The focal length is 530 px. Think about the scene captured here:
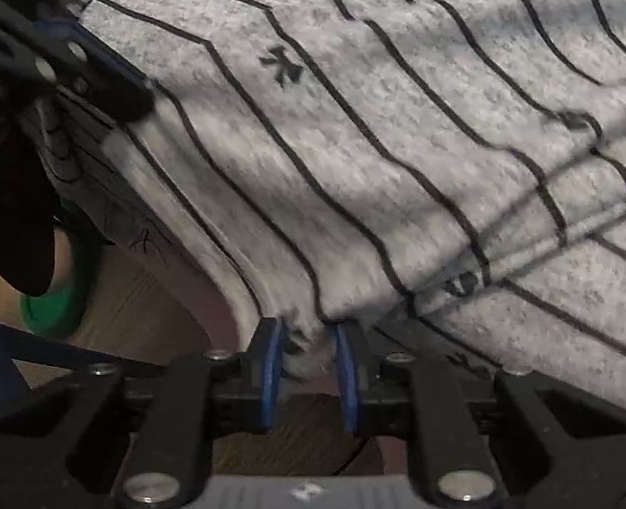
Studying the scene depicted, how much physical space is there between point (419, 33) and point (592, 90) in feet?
0.200

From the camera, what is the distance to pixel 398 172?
0.158m

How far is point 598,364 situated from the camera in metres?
0.139

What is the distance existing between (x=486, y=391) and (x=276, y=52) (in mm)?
135

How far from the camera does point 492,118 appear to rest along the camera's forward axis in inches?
6.24

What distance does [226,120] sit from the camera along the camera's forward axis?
17.9 centimetres

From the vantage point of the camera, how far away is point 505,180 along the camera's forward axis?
0.148 m

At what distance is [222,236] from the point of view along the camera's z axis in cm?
17.7

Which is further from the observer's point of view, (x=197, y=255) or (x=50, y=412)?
(x=197, y=255)

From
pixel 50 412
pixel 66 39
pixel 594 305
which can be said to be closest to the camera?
pixel 50 412

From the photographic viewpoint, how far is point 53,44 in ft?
0.529

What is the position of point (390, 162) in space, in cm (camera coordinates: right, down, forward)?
(2.4, -2.8, 16.1)

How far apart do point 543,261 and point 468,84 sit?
0.062 meters

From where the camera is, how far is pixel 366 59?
0.171 meters

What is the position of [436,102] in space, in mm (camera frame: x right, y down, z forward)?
(40, -48, 165)

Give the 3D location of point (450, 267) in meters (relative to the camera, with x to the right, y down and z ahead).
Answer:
(0.040, 0.004, 0.153)

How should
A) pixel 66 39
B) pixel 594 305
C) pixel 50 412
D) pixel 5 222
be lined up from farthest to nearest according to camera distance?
1. pixel 5 222
2. pixel 66 39
3. pixel 594 305
4. pixel 50 412

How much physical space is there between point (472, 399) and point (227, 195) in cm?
11.4

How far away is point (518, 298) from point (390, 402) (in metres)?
0.075

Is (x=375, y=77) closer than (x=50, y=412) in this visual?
No

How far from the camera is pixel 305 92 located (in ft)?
0.572

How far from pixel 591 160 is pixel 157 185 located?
0.480 feet

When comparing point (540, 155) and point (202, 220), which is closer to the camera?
point (540, 155)
